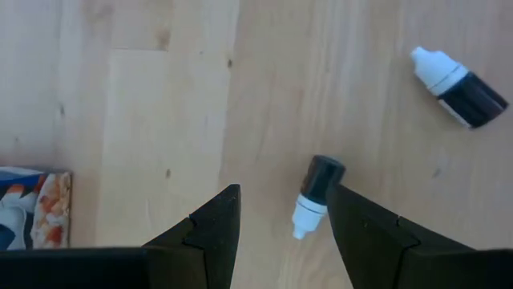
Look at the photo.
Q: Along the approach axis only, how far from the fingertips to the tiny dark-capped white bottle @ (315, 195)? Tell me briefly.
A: Approx. 1.1 inches.
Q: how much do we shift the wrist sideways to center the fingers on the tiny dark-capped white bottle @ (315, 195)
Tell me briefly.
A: Estimate: 0.8 inches right.
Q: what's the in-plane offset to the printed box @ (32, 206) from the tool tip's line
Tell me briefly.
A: The offset is 6.2 inches left and 1.5 inches down.
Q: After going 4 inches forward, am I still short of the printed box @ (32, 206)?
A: no
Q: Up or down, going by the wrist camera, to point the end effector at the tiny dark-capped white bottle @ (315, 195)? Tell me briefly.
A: Down, in the camera frame.
